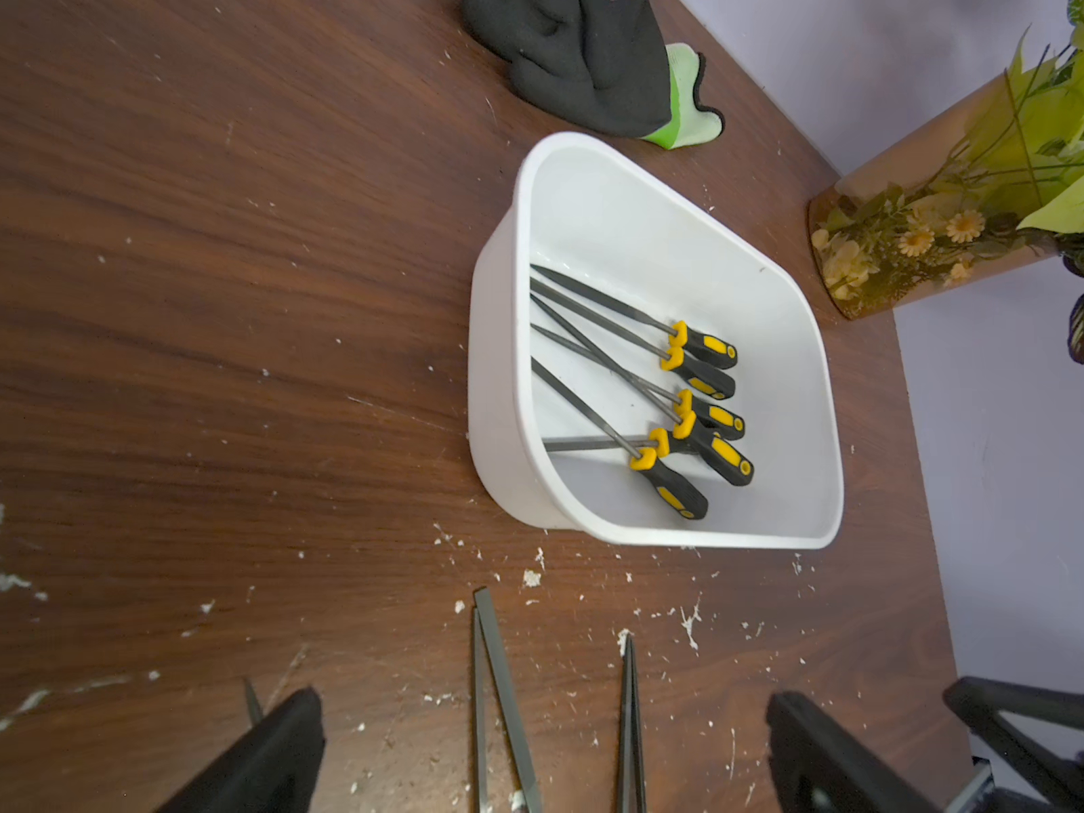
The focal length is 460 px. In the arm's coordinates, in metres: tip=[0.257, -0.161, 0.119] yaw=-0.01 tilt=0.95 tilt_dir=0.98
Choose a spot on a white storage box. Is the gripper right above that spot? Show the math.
White storage box: at (595, 221)
Going straight down, the gripper lands at: (375, 647)
Offset right in the picture ≈ 0.079 m
Offset up in the picture ≈ 0.190 m
Picture right, in the arm's axes = (cos(yaw), sin(yaw)) = (cos(-0.01), sin(-0.01)) = (1.000, -0.010)
Picture up, in the arm's axes = (-sin(yaw), cos(yaw)) = (0.010, 1.000)
Move = offset right · picture right + offset up · picture up = 0.079 · (1.000, -0.010) + 0.190 · (0.010, 1.000) = (0.081, 0.189) m
New position = tip + move = (0.257, -0.161) + (0.081, 0.189) = (0.338, 0.028) m
Length of the move = √(0.081² + 0.189²) = 0.206 m
Lined up (within 0.02 m)? 0.206 ≥ 0.02, so no
